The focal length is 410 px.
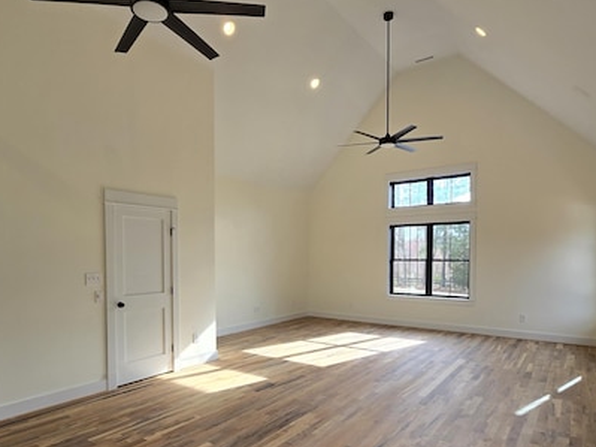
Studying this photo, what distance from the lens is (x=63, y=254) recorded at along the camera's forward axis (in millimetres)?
3934

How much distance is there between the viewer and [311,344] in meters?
6.52

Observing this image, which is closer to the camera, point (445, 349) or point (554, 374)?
point (554, 374)

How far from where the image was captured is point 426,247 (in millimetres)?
8090

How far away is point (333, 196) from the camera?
939 cm

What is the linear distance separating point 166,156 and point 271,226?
3.85m

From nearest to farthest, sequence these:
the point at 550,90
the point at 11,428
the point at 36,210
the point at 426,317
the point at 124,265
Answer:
the point at 11,428 → the point at 36,210 → the point at 124,265 → the point at 550,90 → the point at 426,317

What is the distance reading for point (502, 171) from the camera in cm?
729

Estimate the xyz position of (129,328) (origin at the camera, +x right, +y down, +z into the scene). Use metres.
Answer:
(-1.93, 1.21, 4.47)

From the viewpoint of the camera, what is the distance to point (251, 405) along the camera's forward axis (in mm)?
3742

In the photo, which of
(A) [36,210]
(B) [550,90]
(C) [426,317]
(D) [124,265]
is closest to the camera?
(A) [36,210]

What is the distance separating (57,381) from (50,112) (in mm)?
2588

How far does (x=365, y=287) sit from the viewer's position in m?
8.72

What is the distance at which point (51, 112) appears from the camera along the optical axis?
3986 mm

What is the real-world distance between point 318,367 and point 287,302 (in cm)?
387

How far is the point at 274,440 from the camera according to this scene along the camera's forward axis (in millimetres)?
3016

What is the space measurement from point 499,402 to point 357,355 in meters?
2.22

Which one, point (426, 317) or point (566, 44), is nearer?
point (566, 44)

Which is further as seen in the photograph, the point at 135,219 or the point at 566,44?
the point at 135,219

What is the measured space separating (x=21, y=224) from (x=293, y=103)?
4.71 metres

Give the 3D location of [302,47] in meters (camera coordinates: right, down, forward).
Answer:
(0.05, -2.51, 6.33)

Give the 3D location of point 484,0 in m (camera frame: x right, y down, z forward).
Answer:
(1.81, -2.12, 4.34)

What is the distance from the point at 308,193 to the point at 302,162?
47.5 inches
